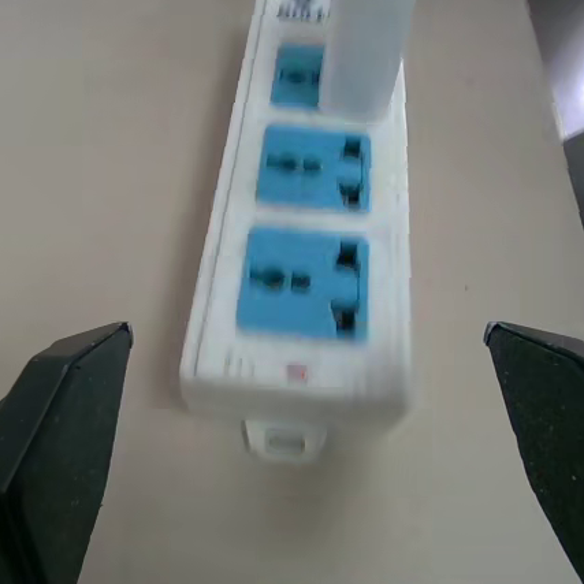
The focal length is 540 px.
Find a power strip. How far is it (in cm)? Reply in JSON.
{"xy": [298, 346], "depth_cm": 13.1}
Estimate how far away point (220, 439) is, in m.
0.157
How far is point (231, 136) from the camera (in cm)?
16.7
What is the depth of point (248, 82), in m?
0.179
